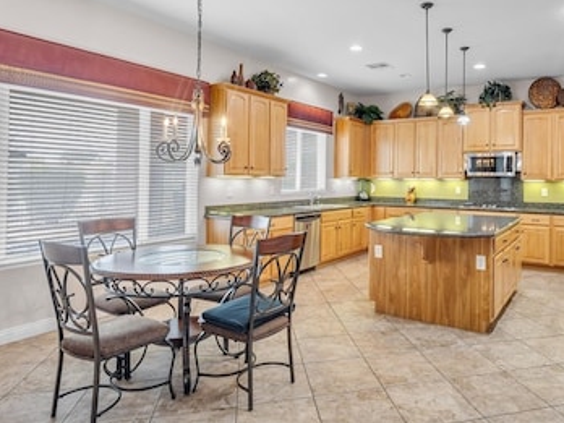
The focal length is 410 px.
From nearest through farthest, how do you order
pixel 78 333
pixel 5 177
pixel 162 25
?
pixel 78 333
pixel 5 177
pixel 162 25

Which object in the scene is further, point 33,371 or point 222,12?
point 222,12

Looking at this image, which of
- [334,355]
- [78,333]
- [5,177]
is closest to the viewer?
[78,333]

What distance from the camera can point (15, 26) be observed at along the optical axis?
3.76 m

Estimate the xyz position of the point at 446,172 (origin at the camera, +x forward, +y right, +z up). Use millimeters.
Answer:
(6751, 2914, 686)

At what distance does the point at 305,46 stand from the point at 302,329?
339 centimetres

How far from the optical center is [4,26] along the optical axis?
3.71 m

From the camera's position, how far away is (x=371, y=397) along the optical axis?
2608 millimetres

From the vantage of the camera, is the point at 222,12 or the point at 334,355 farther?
the point at 222,12

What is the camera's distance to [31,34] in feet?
12.6

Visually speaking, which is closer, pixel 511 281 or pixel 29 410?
pixel 29 410

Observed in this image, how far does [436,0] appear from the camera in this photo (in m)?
3.54

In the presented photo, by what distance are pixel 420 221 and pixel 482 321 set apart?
118 cm

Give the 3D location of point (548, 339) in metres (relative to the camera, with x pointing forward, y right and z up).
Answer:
(3.24, 2.31, -1.11)

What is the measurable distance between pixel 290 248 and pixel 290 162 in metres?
4.27

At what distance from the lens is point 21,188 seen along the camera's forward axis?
399 centimetres

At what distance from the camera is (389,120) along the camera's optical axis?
7.39m

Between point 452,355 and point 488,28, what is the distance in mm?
3433

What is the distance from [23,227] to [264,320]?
249 cm

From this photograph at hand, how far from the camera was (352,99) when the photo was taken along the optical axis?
792cm

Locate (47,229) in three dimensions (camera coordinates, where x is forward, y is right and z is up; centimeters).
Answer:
(416, -201, -13)

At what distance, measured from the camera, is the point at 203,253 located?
319 centimetres

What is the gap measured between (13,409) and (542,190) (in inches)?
267
